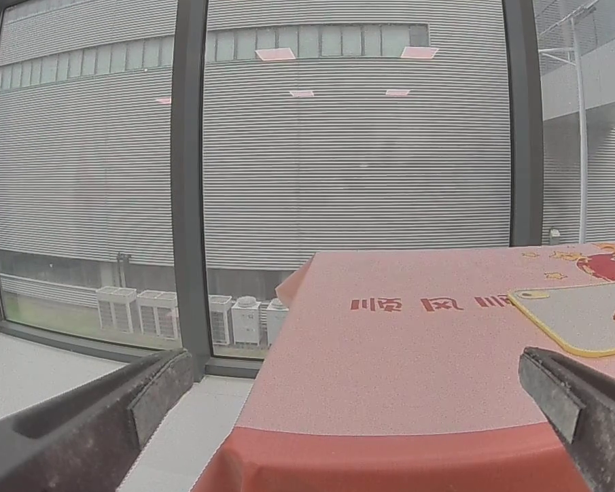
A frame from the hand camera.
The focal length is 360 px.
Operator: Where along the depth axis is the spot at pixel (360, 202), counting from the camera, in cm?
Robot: 150.1 cm, roughly.
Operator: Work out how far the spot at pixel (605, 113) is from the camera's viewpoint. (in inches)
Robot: Maybe 48.9 in.
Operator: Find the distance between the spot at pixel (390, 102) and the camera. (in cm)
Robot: Maybe 139.9 cm.
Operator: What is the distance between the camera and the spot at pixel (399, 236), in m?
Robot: 1.511 m.
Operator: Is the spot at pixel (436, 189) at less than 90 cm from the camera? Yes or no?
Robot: No.
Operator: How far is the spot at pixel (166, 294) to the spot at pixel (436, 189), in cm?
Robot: I get 132.6 cm.
